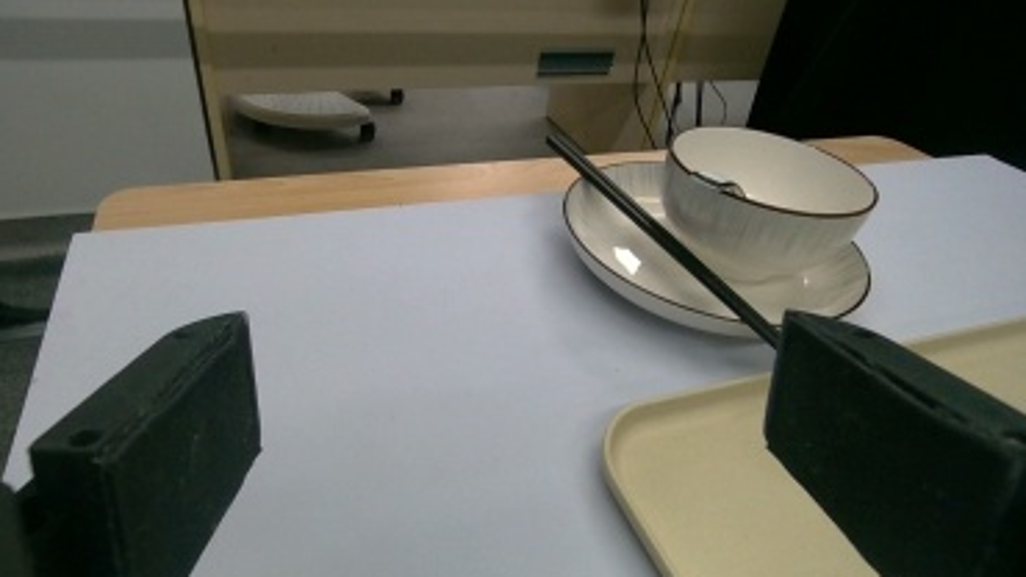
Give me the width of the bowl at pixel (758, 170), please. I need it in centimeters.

11.2

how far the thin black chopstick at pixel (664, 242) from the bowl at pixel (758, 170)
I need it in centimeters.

10.6

